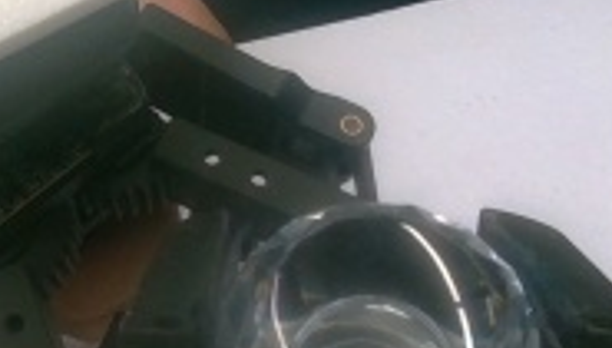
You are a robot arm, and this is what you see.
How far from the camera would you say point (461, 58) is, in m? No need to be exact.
0.42 m

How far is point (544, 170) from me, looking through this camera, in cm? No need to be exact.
33 cm

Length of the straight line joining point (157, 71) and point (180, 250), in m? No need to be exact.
0.07 m

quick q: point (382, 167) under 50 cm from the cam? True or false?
True

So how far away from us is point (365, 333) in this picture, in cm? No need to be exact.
8 cm

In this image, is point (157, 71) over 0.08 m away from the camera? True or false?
True

